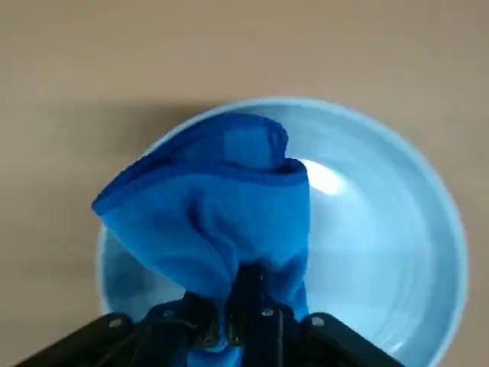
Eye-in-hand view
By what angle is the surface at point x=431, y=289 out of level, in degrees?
39
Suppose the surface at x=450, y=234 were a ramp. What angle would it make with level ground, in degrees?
54
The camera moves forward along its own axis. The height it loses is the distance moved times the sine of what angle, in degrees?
80
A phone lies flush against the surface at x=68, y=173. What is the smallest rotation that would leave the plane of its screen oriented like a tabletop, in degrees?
0
